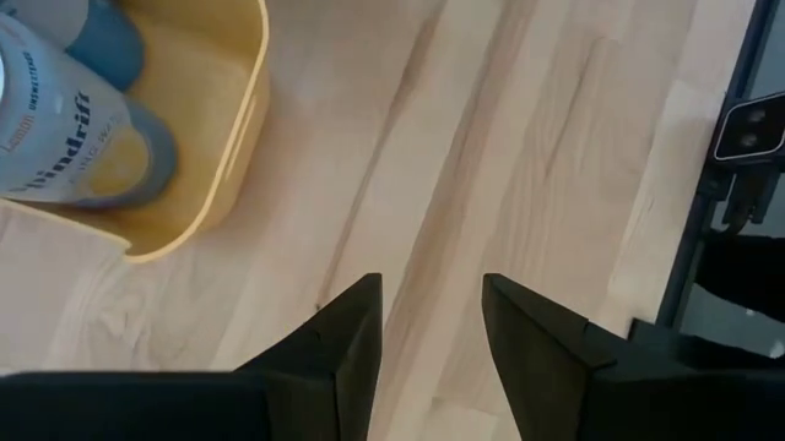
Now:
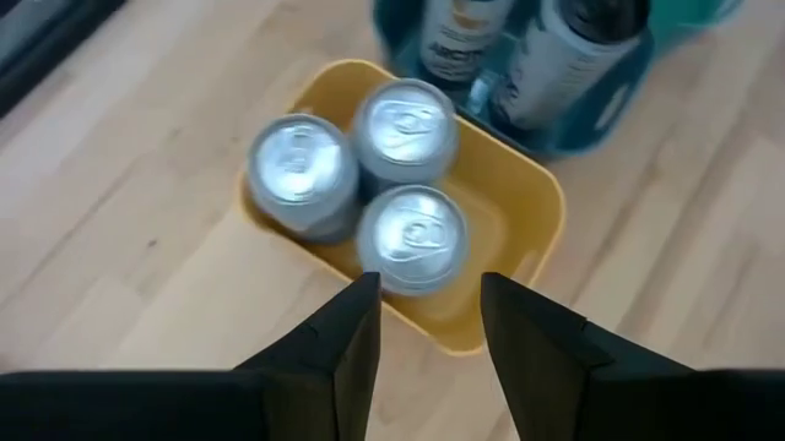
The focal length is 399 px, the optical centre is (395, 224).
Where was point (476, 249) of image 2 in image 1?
[231, 117]
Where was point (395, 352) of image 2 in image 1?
[153, 277]
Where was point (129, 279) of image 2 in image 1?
out of view
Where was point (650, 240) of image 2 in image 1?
[467, 54]
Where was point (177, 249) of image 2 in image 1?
out of view
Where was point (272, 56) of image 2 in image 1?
out of view
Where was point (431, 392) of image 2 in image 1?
[213, 314]
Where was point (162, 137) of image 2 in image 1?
out of view
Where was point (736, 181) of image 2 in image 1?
out of view
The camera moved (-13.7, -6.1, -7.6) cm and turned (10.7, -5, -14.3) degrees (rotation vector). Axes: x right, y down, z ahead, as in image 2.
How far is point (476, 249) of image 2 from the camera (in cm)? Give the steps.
In image 1: (231, 117)
Lens distortion: small
With the camera's turn undone = (231, 117) rotated by (-10.7, 5, 14.3) degrees = (296, 165)
Shift in x = 296 − 476 = -180 px
Pixels from centre = 296 − 395 = -99 px
Depth = (focal length × move right − pixels from centre × move ahead) ÷ shift = (399 × (-13.7) − (-99) × (-7.6)) ÷ (-180) = (-5466.3 − 752.4) ÷ (-180) = -6218.7 ÷ (-180) = 34.5 cm
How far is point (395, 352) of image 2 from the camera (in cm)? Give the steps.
In image 1: (153, 277)
Lens distortion: small
With the camera's turn undone = (153, 277) rotated by (-10.7, 5, 14.3) degrees = (178, 293)
Shift in x = 178 − 395 = -217 px
Pixels from centre = 178 − 395 = -217 px
Depth = (focal length × move right − pixels from centre × move ahead) ÷ shift = (399 × (-13.7) − (-217) × (-7.6)) ÷ (-217) = (-5466.3 − 1649.2) ÷ (-217) = -7115.5 ÷ (-217) = 32.8 cm
